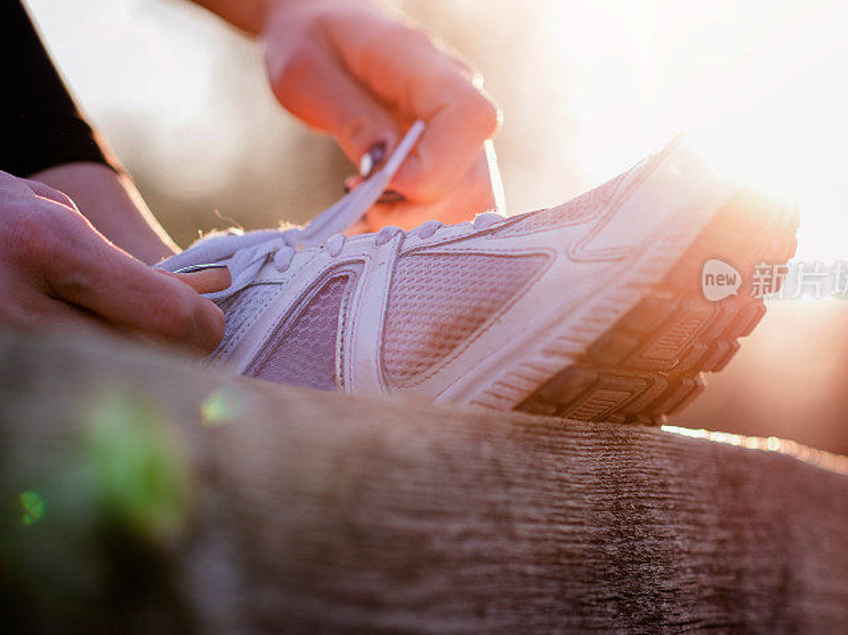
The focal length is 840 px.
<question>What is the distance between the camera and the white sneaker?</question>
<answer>0.272 metres</answer>
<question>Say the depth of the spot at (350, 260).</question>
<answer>0.321 metres</answer>
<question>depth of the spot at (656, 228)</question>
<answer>0.255 metres</answer>
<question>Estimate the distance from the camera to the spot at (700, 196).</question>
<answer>0.258 metres</answer>
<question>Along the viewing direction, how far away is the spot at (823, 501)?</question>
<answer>0.270 metres</answer>
